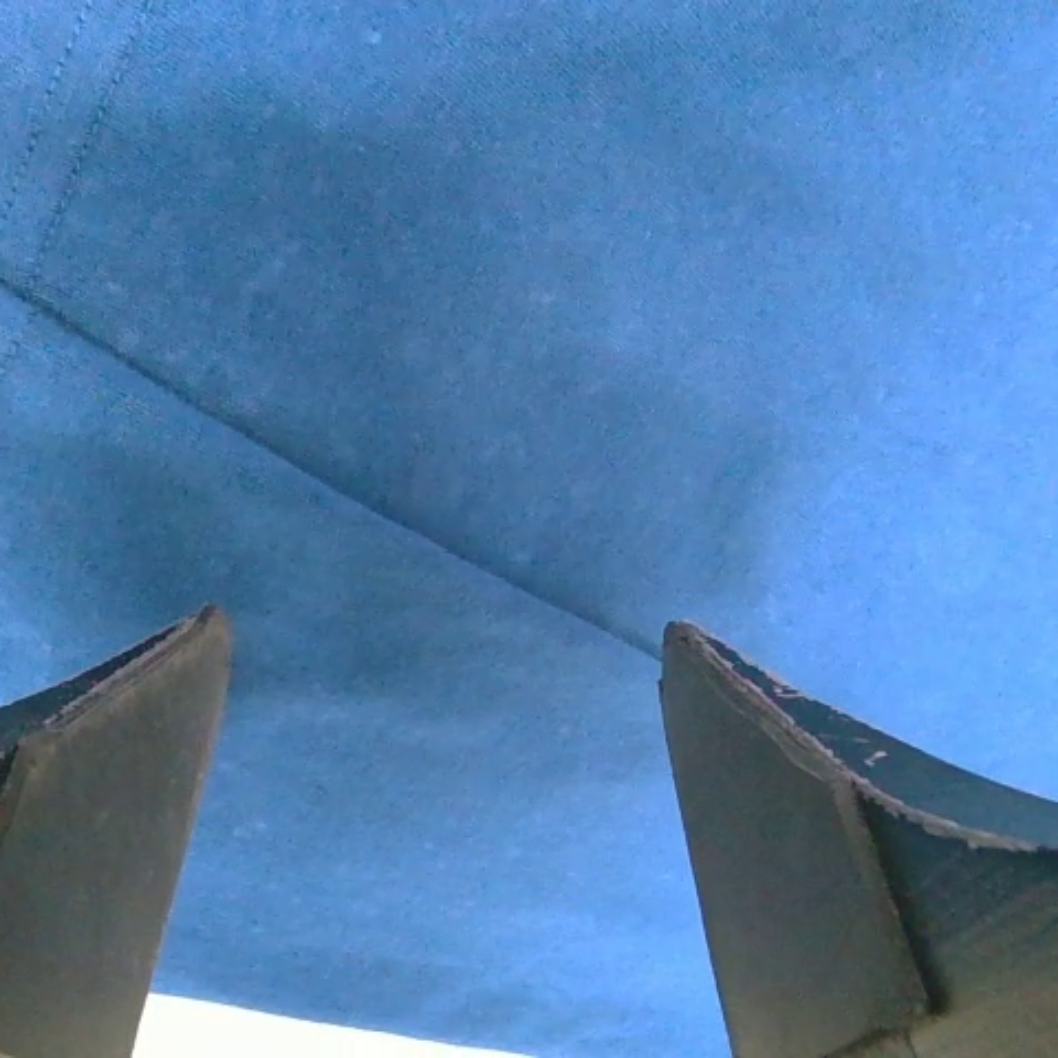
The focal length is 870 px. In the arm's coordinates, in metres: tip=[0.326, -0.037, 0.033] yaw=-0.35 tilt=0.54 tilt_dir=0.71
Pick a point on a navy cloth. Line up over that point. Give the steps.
Navy cloth: at (474, 340)
Spot straight below the gripper: (414, 581)
Gap right in the image ≈ 0.012 m
Gap up in the image ≈ 0.047 m
Image right, in the arm's axes = (cos(yaw), sin(yaw)) = (cos(-0.35), sin(-0.35)) = (0.939, -0.343)
Image up, in the arm's axes = (-sin(yaw), cos(yaw)) = (0.343, 0.939)
Move = gap right × image right + gap up × image up = 0.012 × (0.939, -0.343) + 0.047 × (0.343, 0.939) = (0.027, 0.040) m
New position = tip + move = (0.326, -0.037) + (0.027, 0.040) = (0.353, 0.003) m
Distance to move = √(0.027² + 0.040²) = 0.048 m
Lined up to begin with (within 0.02 m)? 0.048 ≥ 0.02, so no
